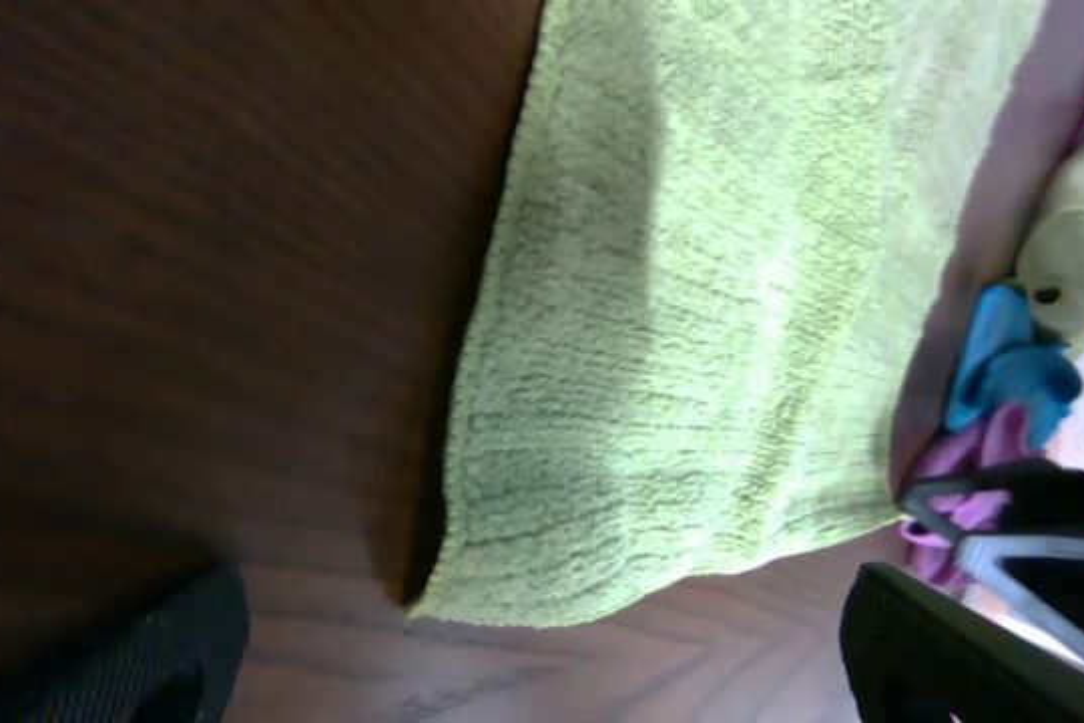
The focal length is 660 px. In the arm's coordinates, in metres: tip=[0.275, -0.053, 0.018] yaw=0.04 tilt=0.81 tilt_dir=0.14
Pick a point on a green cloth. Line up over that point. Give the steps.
Green cloth: at (753, 133)
Spot straight below the gripper: (398, 503)
Error right in the picture ≈ 0.106 m
Error up in the picture ≈ 0.060 m
Picture right, in the arm's axes = (cos(yaw), sin(yaw)) = (cos(0.04), sin(0.04)) = (0.999, 0.040)
Picture up, in the arm's axes = (-sin(yaw), cos(yaw)) = (-0.040, 0.999)
Move = error right · picture right + error up · picture up = 0.106 · (0.999, 0.040) + 0.060 · (-0.040, 0.999) = (0.103, 0.064) m
Target = tip + move = (0.275, -0.053) + (0.103, 0.064) = (0.378, 0.011) m
Distance to move = √(0.103² + 0.064²) = 0.121 m
Lined up before moving (within 0.02 m)? 0.121 ≥ 0.02, so no
